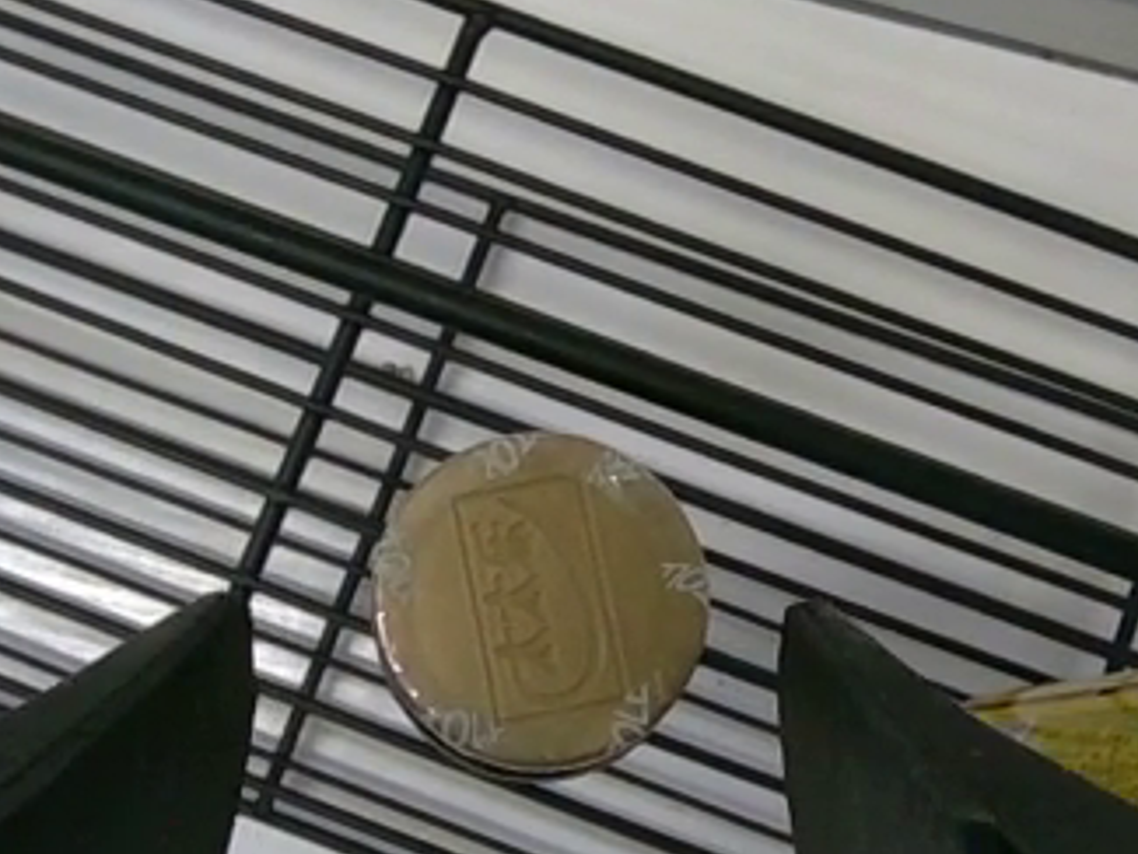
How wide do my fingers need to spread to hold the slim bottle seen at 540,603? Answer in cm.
2.8 cm
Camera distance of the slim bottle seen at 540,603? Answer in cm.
11.2 cm
